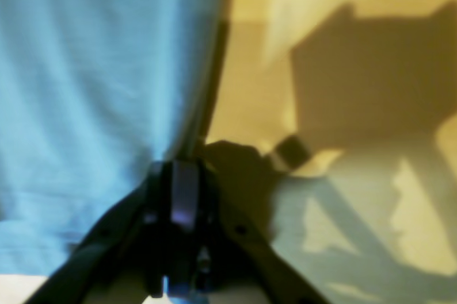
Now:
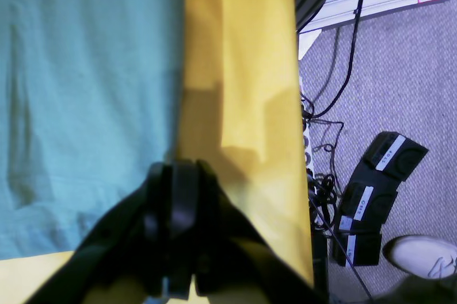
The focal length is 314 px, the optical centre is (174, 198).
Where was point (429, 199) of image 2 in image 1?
out of view
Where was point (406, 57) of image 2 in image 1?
out of view
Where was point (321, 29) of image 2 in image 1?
out of view
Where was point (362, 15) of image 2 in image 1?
out of view
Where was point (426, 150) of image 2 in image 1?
out of view
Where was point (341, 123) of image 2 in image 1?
out of view
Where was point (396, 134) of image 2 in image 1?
out of view
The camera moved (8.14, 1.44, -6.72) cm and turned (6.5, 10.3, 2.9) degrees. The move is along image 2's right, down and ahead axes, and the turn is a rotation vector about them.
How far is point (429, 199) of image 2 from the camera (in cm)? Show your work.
Match in image 1: out of view, so can't triangulate
Depth ≈ 84.6 cm
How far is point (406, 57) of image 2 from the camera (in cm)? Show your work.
Match in image 1: out of view, so can't triangulate
Depth ≈ 76.3 cm
